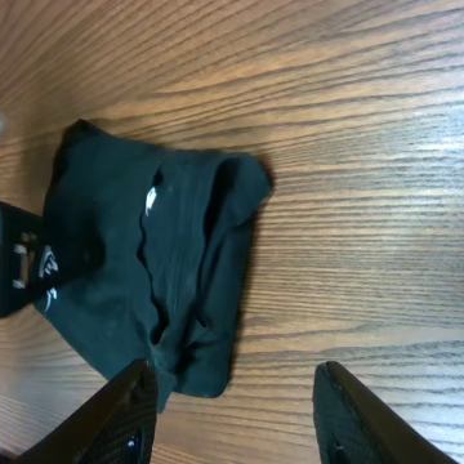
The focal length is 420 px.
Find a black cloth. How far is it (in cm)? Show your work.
Location: (152, 205)
Edges: (40, 245), (241, 290)
Apparent size = √((241 − 40)² + (290 − 245)²) = 206 px
Physical size ≈ 13.5 cm
Distance from the camera = focal length × physical size ÷ apparent size = 420 × 13.5 ÷ 206 = 27.5 cm
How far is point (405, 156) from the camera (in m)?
0.217
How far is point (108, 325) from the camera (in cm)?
29.8
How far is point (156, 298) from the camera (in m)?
0.267
